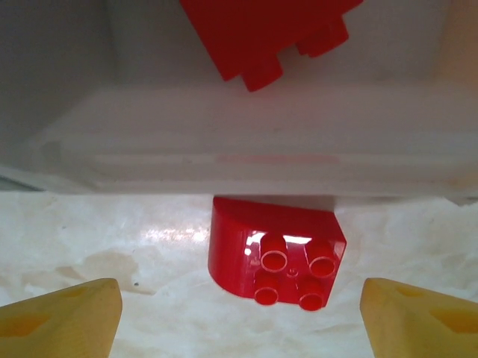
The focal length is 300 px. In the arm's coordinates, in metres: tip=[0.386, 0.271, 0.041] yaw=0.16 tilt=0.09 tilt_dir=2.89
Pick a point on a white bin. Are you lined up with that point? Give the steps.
White bin: pixel (246, 134)
Where the gripper would land: (243, 267)
Offset right in the image ≈ 0.000 m
Offset up in the image ≈ 0.045 m
Image right, in the arm's axes = (cos(yaw), sin(yaw)) = (cos(0.16), sin(0.16)) = (0.987, 0.159)
Image up, in the arm's axes = (-sin(yaw), cos(yaw)) = (-0.159, 0.987)
Move = offset right × image right + offset up × image up = 0.000 × (0.987, 0.159) + 0.045 × (-0.159, 0.987) = (-0.007, 0.044) m
Target = tip + move = (0.386, 0.271) + (-0.007, 0.044) = (0.379, 0.315) m
Distance to move = √((-0.007)² + 0.044²) = 0.045 m
Lined up (within 0.02 m)? 0.045 ≥ 0.02, so no
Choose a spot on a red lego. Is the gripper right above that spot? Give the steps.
Red lego: pixel (276, 257)
Where the gripper would land: (243, 267)
Offset right in the image ≈ 0.011 m
Offset up in the image ≈ 0.005 m
Image right, in the arm's axes = (cos(yaw), sin(yaw)) = (cos(0.16), sin(0.16)) = (0.987, 0.159)
Image up, in the arm's axes = (-sin(yaw), cos(yaw)) = (-0.159, 0.987)
Move = offset right × image right + offset up × image up = 0.011 × (0.987, 0.159) + 0.005 × (-0.159, 0.987) = (0.010, 0.007) m
Target = tip + move = (0.386, 0.271) + (0.010, 0.007) = (0.396, 0.278) m
Distance to move = √(0.010² + 0.007²) = 0.012 m
Lined up (within 0.02 m)? 0.012 < 0.02, so yes
